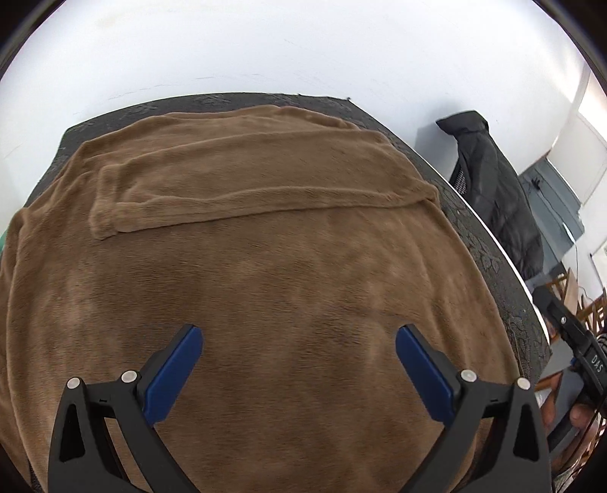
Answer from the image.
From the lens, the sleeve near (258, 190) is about twenty centimetres away.
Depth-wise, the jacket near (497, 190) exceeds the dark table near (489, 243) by thirty-five centimetres.
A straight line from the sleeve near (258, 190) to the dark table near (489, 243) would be thirty-four centimetres long.
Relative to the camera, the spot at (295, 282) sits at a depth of eighteen centimetres.
